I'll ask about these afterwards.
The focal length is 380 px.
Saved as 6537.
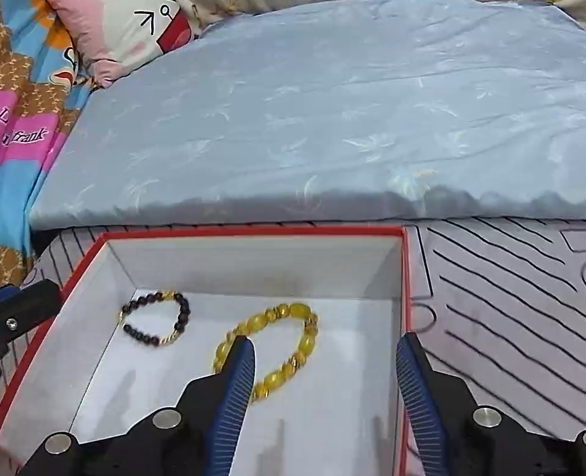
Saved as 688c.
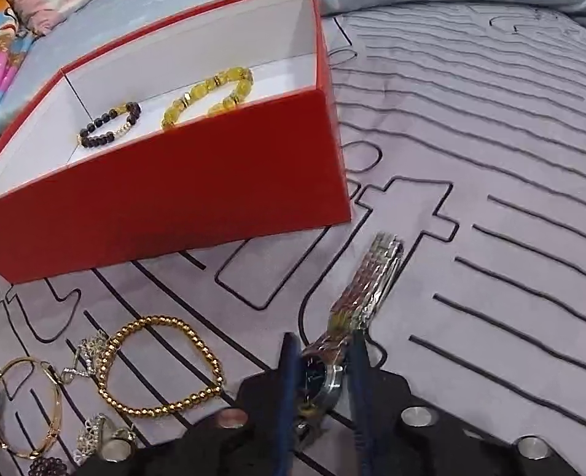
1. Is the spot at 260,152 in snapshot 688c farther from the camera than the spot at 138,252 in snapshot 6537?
Nope.
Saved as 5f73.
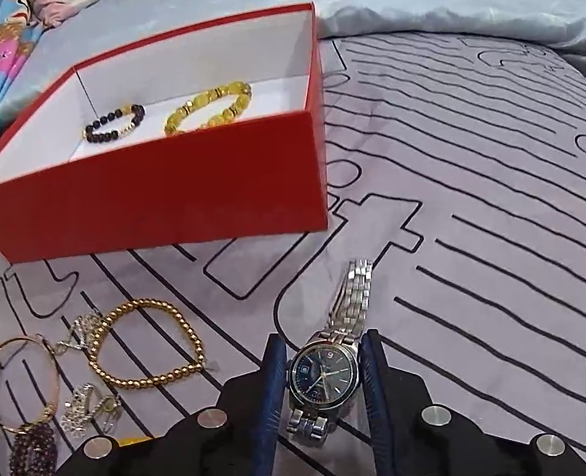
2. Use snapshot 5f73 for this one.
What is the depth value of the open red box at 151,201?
Approximately 17.4 centimetres.
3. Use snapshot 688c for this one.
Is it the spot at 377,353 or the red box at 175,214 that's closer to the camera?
The spot at 377,353.
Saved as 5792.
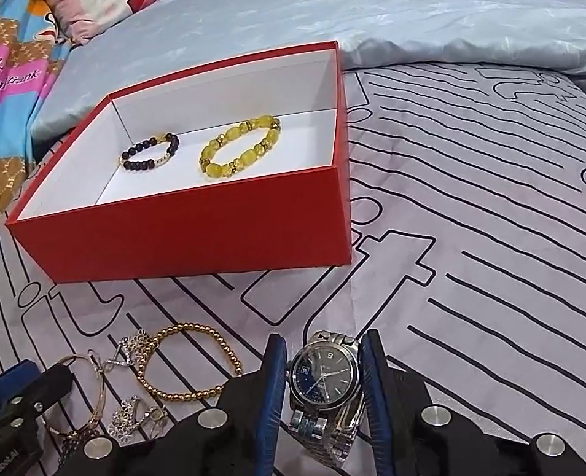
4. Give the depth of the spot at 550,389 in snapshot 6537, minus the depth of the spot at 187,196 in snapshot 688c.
2.9 centimetres.
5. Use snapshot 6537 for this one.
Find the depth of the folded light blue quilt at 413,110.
Approximately 39.2 centimetres.
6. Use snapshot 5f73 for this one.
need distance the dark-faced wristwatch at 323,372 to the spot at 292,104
Approximately 21.5 centimetres.
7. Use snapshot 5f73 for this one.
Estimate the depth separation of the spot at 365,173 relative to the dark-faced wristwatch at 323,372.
Approximately 9.6 centimetres.
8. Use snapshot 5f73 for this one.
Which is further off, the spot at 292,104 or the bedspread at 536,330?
The spot at 292,104.
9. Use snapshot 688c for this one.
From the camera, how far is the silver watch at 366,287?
Approximately 14.2 centimetres.
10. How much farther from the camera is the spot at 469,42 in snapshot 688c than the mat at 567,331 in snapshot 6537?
3.9 centimetres.
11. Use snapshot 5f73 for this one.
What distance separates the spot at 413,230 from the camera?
Approximately 17.9 centimetres.
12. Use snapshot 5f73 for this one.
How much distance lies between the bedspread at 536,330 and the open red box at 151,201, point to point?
Approximately 18.3 centimetres.
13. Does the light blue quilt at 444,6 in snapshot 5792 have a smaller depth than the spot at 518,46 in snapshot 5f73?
Nope.
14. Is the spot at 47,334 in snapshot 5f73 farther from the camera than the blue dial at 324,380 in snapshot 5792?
Yep.
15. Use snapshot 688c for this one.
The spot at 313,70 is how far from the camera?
Approximately 25.9 centimetres.
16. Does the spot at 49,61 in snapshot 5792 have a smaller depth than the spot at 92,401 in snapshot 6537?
Nope.
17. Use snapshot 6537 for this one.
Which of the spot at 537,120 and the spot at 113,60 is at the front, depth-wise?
The spot at 537,120.
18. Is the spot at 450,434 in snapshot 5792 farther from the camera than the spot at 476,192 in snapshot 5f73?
Nope.
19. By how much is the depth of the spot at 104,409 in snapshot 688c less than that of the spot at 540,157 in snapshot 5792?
9.3 centimetres.
